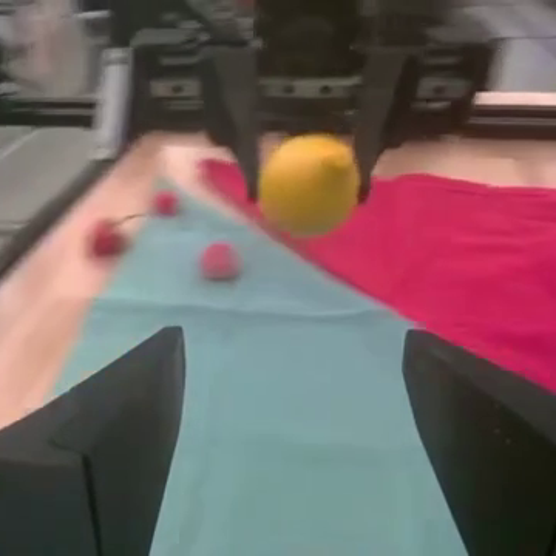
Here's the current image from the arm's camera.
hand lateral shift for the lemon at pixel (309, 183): Right: 14 millimeters
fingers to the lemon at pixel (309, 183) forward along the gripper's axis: 113 millimeters
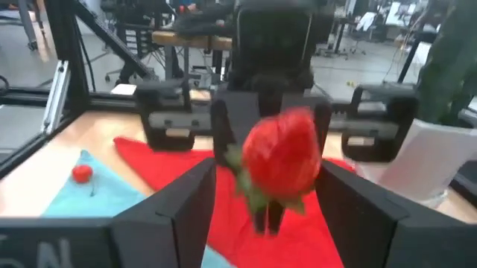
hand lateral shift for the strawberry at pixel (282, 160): Right: 6 millimeters
